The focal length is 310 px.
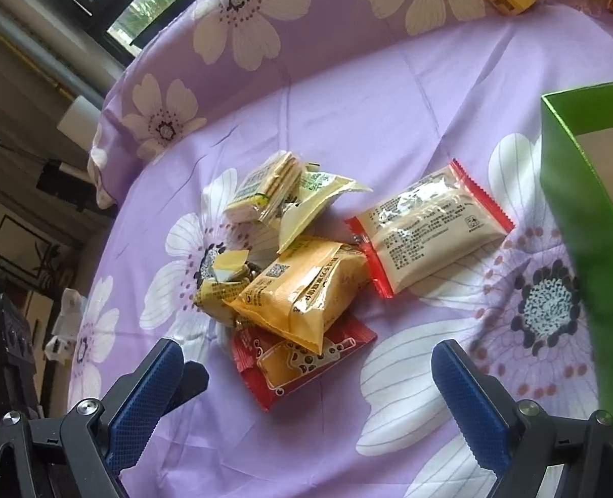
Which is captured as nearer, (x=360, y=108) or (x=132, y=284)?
(x=360, y=108)

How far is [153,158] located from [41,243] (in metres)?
2.028

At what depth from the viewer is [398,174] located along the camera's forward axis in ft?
0.760

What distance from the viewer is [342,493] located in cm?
13.9

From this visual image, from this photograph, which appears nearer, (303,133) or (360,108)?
(360,108)

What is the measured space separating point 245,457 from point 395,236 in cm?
18.6

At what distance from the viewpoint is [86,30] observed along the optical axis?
2.734 feet

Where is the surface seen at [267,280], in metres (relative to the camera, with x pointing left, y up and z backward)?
(0.024, -0.020, -0.195)

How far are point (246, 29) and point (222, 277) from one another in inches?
16.59

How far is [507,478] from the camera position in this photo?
0.040 m

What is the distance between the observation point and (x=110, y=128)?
58.9 cm

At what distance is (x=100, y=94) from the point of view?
99.9cm

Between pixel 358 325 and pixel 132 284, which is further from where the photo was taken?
pixel 132 284

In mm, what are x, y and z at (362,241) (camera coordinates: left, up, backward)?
(-38, 5, -209)

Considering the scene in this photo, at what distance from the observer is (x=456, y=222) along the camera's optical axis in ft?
0.578

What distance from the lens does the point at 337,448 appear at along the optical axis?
0.516 ft

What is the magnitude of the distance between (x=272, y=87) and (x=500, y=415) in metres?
0.489

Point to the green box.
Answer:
[593,221]
